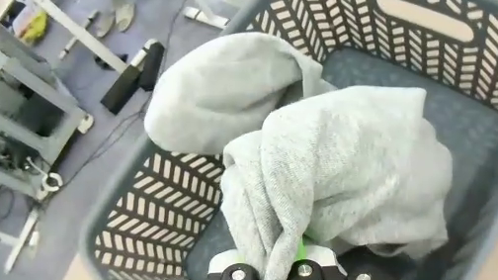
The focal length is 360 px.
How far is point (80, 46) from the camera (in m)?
2.307
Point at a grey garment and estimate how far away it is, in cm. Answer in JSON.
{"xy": [216, 96], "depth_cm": 24.5}
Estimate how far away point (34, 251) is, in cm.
160.5
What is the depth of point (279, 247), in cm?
11.1
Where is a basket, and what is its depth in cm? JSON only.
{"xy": [383, 22], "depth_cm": 29.4}
